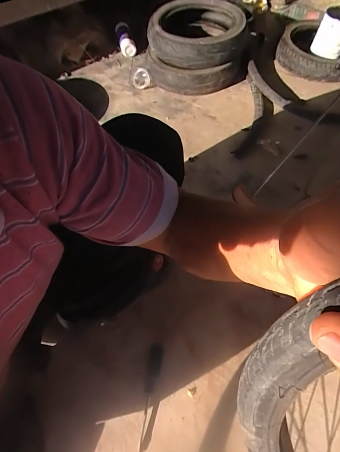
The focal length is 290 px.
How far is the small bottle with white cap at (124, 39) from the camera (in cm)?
127.3
